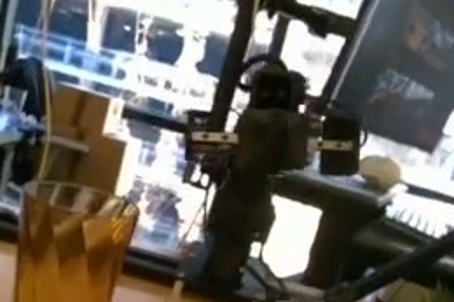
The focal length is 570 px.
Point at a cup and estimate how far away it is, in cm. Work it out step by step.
Position in the image: (63, 287)
Endpoints: (15, 282), (110, 299)
Size in pixels = √((110 - 15)² + (299 - 282)²) = 97 px
Real size ≈ 7.3 cm
Distance from the camera = focal length · real size / size in pixels = 570 · 7.3 / 97 = 42.9 cm
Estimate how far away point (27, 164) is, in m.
2.66
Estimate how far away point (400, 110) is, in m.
1.32
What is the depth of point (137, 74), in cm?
317.1
